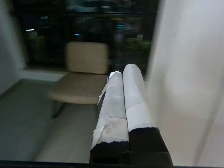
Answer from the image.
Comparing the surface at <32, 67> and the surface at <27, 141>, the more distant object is the surface at <32, 67>.
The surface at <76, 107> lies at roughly 2.0 m from the camera.
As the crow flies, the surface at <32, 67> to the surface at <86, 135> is 1.5 m.
